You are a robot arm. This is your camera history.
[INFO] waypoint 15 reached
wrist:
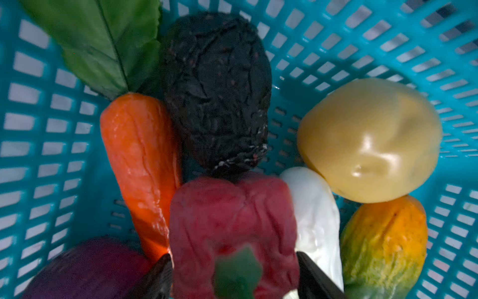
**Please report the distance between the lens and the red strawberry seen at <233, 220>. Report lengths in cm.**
6.8

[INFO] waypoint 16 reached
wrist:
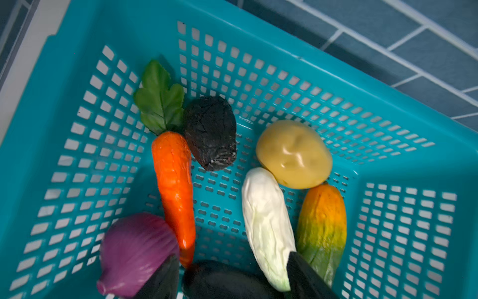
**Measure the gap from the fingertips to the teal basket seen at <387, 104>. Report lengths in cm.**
16.4

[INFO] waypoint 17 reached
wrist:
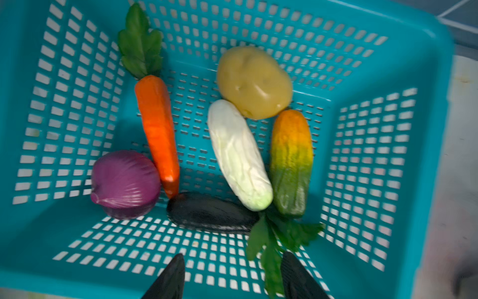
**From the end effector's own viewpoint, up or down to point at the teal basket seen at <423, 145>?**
up

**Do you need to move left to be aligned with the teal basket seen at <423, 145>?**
No

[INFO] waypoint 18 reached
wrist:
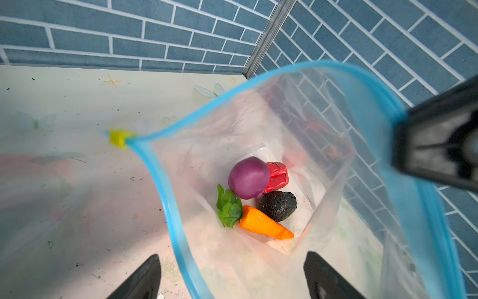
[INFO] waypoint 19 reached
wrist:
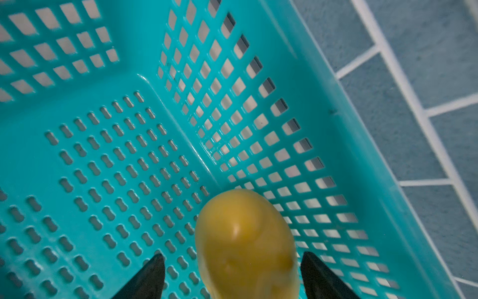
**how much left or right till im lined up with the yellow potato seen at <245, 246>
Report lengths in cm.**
0.8 to the right

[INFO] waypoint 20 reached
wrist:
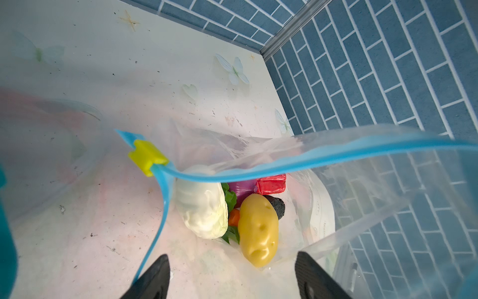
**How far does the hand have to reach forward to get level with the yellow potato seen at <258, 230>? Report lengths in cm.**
9.4

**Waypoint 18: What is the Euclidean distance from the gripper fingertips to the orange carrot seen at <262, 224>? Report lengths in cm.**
19.4

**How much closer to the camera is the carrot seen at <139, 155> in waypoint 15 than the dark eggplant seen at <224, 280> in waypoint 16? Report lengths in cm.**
9.5

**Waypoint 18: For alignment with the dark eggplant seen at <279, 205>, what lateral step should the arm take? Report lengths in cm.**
8.9 to the right

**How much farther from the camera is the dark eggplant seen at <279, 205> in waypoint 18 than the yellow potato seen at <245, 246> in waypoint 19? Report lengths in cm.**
21.9

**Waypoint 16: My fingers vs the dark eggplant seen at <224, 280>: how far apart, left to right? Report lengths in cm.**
0.7 to the left

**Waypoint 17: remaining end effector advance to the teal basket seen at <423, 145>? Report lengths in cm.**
7.2

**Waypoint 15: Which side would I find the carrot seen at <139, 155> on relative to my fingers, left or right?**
left

